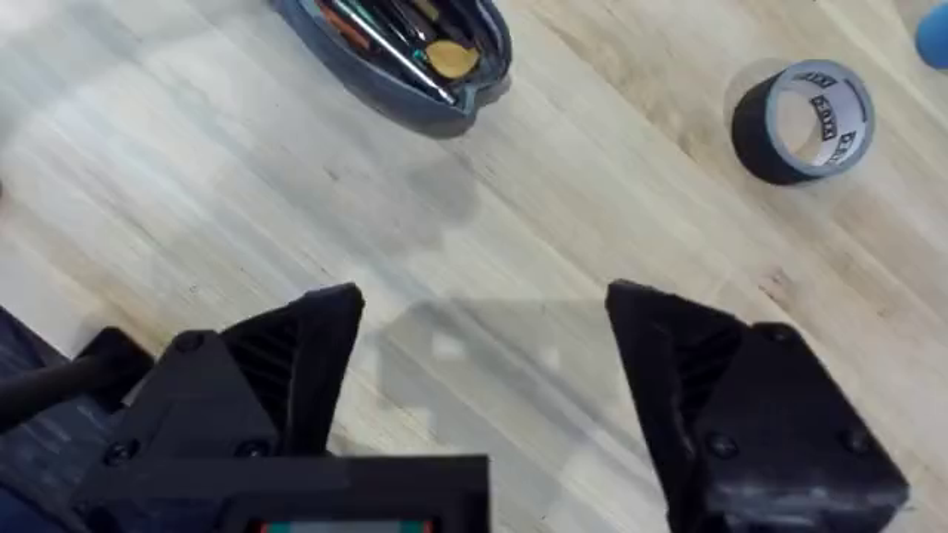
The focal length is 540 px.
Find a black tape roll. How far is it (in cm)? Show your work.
Location: (818, 79)
Edges: (784, 69), (820, 176)
Apparent size = √((820 - 784)² + (176 - 69)²) = 113 px
Real size ≈ 8.8 cm
Distance = focal length × real size / apparent size = 540 × 8.8 / 113 = 42.1 cm
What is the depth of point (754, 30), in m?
0.472
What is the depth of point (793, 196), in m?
0.473
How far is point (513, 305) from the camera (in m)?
0.448
